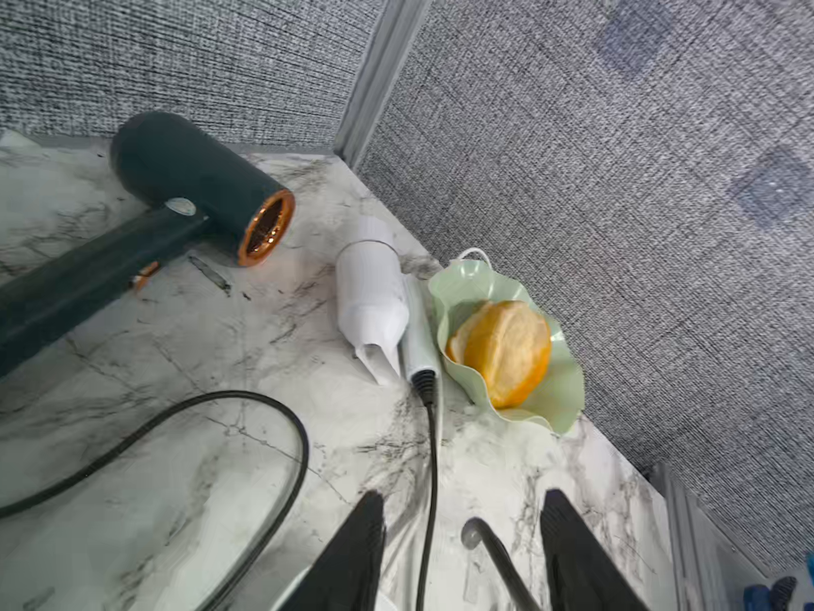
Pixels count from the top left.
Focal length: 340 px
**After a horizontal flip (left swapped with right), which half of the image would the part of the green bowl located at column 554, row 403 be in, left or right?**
Left

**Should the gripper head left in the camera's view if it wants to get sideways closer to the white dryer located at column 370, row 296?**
Yes

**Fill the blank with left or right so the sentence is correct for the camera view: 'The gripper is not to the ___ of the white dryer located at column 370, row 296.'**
Left

